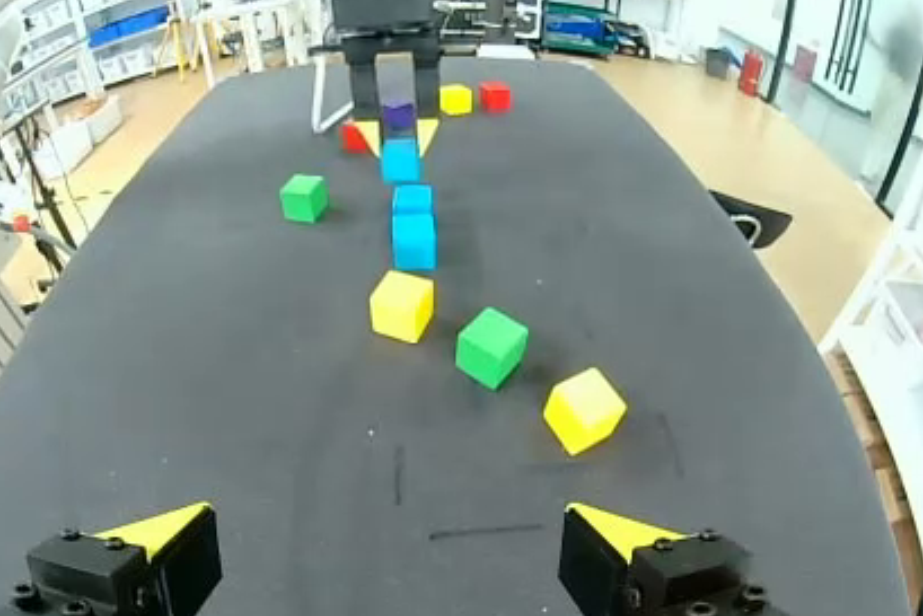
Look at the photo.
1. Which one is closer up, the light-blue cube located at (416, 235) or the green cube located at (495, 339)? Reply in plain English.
Of the two, the light-blue cube located at (416, 235) and the green cube located at (495, 339), the one nearest the camera is the green cube.
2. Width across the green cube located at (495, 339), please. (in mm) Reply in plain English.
Edge to edge, the green cube located at (495, 339) spans 35 mm.
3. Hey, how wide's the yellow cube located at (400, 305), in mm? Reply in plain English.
For the yellow cube located at (400, 305), the width is 38 mm.
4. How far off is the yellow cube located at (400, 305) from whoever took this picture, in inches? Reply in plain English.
From where the picture was taken, the yellow cube located at (400, 305) is about 11.3 in away.
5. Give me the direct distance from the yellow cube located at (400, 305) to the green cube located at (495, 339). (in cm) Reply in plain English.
Between the yellow cube located at (400, 305) and the green cube located at (495, 339), the distance is 6.1 cm.
